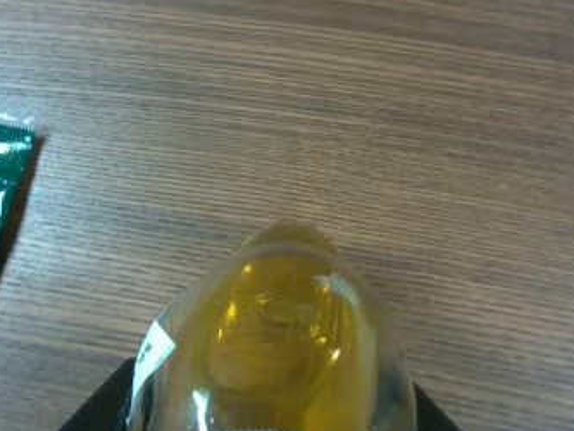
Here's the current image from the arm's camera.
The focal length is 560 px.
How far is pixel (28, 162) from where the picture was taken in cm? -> Roughly 23.7 cm
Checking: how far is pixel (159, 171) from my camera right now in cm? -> Roughly 23.6 cm
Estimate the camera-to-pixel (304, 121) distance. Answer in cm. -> Roughly 24.1 cm
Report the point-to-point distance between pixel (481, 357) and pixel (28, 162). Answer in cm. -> Roughly 20.4 cm
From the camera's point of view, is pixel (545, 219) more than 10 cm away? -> Yes
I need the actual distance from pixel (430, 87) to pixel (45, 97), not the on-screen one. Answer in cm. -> Roughly 17.0 cm
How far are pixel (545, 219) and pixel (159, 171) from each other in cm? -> Roughly 16.2 cm
